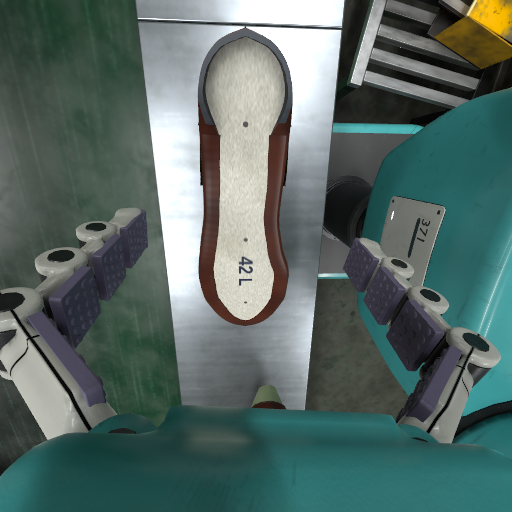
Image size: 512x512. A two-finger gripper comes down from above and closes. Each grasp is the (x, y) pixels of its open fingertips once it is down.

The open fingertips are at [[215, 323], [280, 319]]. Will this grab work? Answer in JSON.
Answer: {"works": false, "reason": "slips"}

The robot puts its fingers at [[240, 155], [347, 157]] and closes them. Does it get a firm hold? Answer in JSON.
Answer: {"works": false, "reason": "finger_hits_object"}

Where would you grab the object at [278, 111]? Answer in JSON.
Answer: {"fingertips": [[197, 231], [285, 230]]}

